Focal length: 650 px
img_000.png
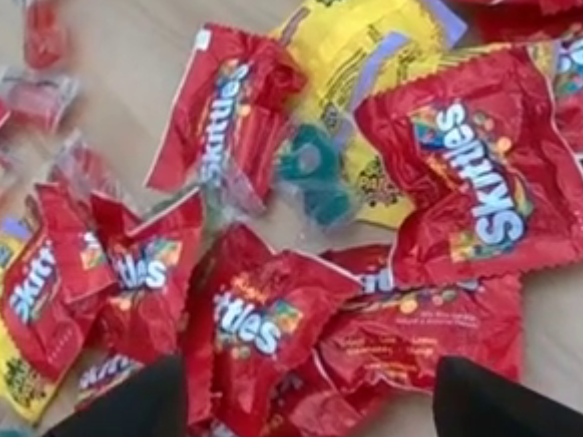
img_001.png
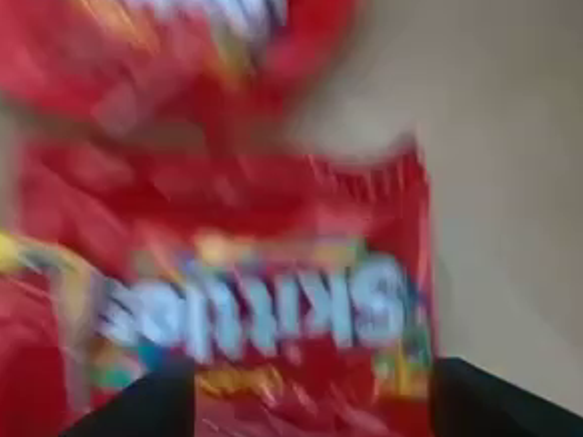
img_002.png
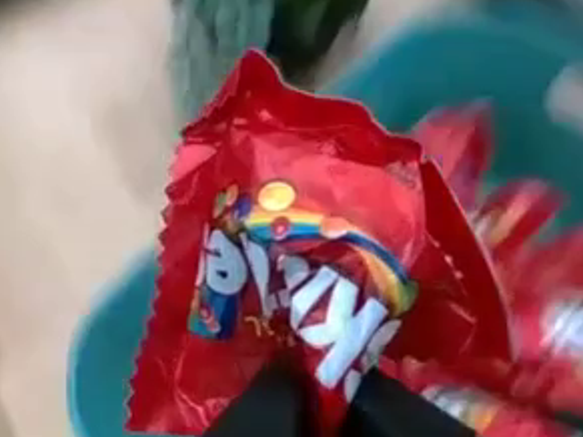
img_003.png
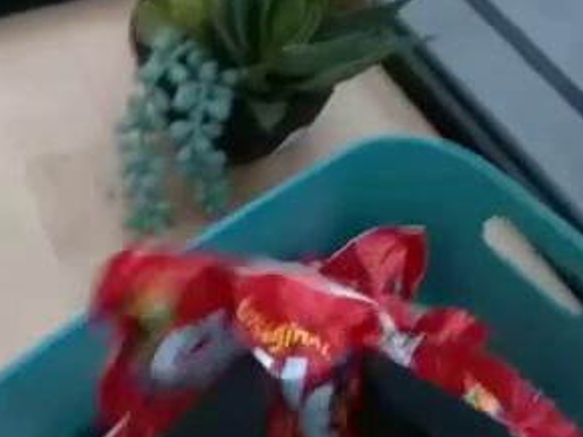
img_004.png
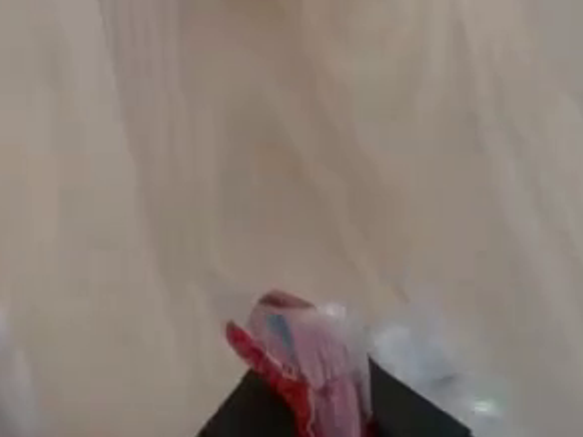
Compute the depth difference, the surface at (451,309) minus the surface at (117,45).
Close to -2.8 centimeters.
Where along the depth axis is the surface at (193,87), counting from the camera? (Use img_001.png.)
It's about 12.3 centimeters away.
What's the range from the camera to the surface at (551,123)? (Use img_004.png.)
13.3 centimeters.
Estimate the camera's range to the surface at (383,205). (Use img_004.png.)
Looks like 12.8 centimeters.
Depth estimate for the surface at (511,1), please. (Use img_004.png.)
Somewhere near 14.6 centimeters.
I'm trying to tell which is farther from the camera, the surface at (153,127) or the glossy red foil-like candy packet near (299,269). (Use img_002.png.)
The surface at (153,127) is more distant.
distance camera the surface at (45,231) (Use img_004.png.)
I'd say 12.9 centimeters.
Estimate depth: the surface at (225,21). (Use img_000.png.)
It's 33.7 centimeters away.
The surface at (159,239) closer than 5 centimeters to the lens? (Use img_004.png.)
No
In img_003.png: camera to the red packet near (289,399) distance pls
9.6 centimeters, roughly.
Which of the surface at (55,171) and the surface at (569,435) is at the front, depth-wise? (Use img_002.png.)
It's the surface at (569,435).
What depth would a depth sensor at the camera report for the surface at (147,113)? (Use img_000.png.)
Close to 33.3 centimeters.
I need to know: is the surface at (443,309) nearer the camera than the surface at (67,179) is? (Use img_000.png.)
Yes
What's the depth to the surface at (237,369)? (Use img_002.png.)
Roughly 10.6 centimeters.
